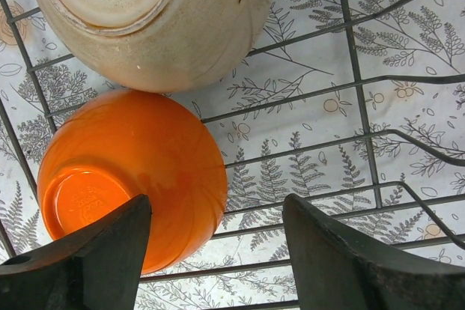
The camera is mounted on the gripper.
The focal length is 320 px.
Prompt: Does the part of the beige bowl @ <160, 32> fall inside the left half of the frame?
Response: Yes

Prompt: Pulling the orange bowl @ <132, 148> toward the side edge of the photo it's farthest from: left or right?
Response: Right

